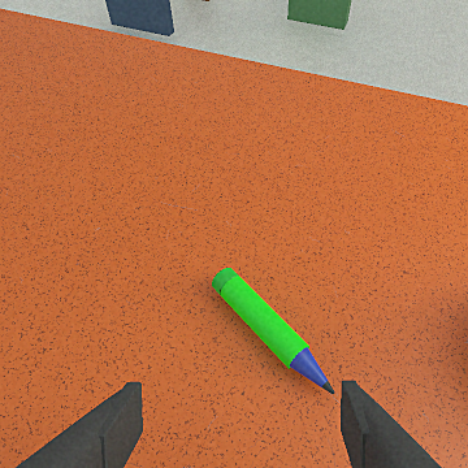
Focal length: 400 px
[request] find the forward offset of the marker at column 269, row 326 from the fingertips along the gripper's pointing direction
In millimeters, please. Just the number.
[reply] 99
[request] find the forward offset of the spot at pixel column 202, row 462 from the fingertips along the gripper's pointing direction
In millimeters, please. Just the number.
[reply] 61
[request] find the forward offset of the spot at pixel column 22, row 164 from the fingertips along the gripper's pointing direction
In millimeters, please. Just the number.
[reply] 223
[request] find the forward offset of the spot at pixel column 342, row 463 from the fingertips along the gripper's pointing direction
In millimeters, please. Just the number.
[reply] 62
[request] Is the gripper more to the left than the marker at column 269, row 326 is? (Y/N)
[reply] Y
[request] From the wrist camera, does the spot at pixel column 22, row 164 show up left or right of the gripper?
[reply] left
